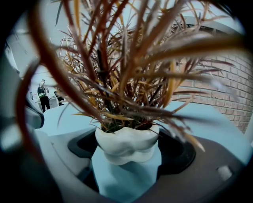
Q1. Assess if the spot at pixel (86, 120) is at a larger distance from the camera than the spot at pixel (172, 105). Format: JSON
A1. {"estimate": false}

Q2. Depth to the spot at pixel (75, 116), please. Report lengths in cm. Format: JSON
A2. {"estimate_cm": 23.1}

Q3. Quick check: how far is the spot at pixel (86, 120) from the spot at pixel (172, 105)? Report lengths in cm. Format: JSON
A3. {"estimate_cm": 42.4}

